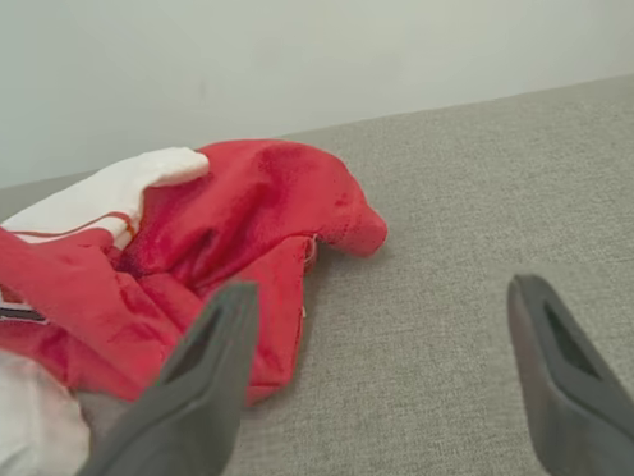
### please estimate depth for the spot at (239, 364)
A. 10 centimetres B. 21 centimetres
A

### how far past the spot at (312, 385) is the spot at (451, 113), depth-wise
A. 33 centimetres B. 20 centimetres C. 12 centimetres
B

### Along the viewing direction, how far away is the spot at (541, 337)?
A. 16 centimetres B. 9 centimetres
B

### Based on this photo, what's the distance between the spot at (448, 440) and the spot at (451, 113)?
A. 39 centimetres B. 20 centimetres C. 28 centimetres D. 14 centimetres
C

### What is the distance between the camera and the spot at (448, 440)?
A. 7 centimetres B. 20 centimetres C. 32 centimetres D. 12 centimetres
B

